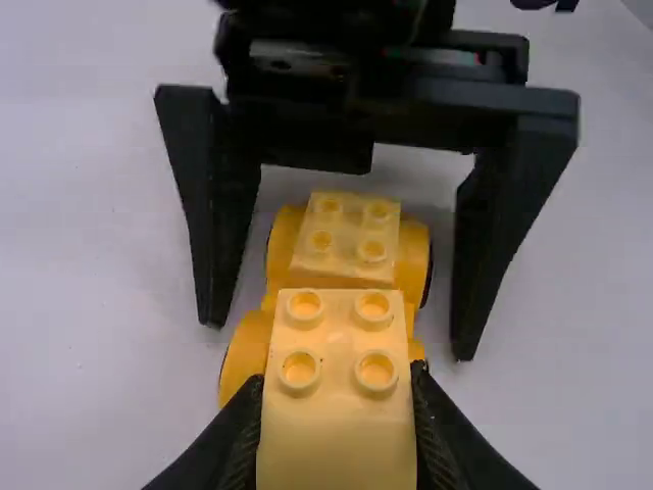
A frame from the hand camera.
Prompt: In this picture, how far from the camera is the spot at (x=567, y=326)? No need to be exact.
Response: Around 157 millimetres

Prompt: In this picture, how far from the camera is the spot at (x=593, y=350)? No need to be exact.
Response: Around 151 millimetres

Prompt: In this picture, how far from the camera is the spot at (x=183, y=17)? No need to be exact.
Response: Around 315 millimetres

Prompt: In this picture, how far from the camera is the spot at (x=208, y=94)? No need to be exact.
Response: Around 123 millimetres

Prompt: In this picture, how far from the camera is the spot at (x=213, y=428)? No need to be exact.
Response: Around 67 millimetres

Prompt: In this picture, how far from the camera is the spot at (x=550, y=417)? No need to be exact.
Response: Around 135 millimetres

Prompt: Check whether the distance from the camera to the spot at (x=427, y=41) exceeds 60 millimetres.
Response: Yes

